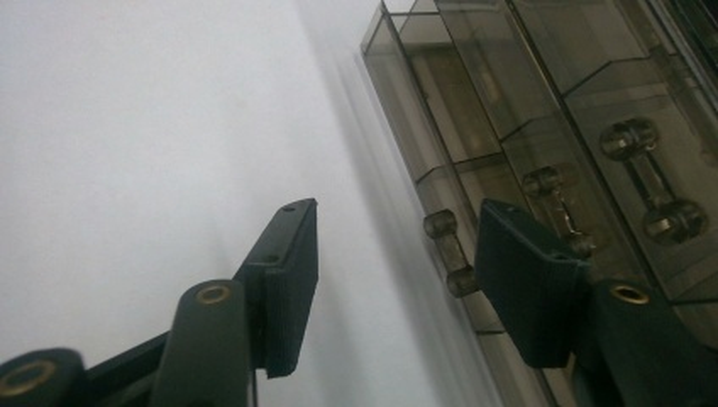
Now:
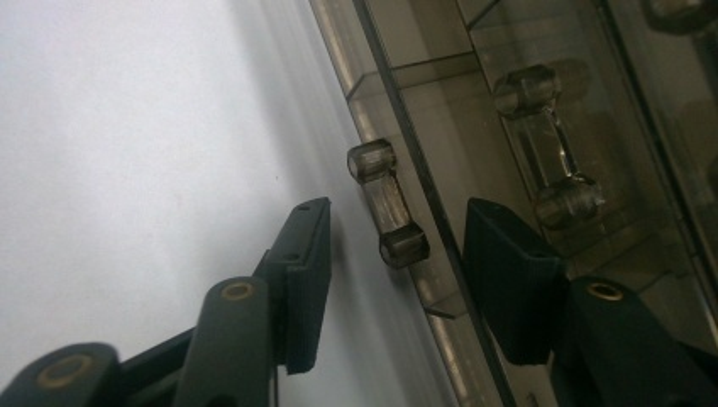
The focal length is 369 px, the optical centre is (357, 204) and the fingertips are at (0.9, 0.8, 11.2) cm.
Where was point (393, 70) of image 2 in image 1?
[455, 164]
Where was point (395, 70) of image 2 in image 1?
[456, 164]
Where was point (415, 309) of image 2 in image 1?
[467, 332]
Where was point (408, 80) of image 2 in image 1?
[463, 169]
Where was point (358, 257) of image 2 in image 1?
[424, 292]
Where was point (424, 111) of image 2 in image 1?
[474, 190]
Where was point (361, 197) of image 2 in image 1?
[432, 249]
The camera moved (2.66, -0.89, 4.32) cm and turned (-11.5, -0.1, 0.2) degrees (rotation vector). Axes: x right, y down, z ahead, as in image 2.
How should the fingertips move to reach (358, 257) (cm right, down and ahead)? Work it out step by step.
Match in image 1: (424, 292)
Lens distortion: small
Without the rotation = (424, 292) rotated by (11.5, 0.1, -0.2) degrees = (423, 216)
Parallax in x = 423 − 358 = 65 px
Pixels from centre = 423 − 357 = 66 px
Depth = (focal length × move right − pixels from centre × move ahead) / parallax = (369 × 2.66 − 66 × 4.32) / 65 = (981.54 − 285.12) / 65 = 696.42 / 65 = 10.7 cm
Right of the camera = (x − centre x) × depth / focal length = (358 − 357) × 10.7 / 369 = 0.0 cm
Down from the camera = (y − centre y) × depth / focal length = (257 − 204) × 10.7 / 369 = 1.5 cm
From the fingertips = (right, down, depth) − fingertips = (0.0, 1.5, 10.7) − (0.9, 0.8, 11.2) = (-0.9, 0.7, -0.5) cm
Would the fingertips close on that exact spot? yes
